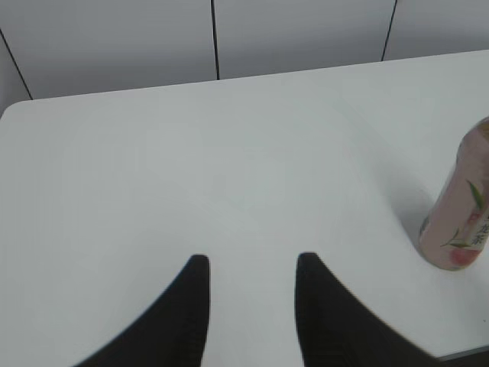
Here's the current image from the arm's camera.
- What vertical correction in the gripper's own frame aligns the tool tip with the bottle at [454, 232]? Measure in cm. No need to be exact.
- 12 centimetres down
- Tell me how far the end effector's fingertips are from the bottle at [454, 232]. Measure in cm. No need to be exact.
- around 34 centimetres
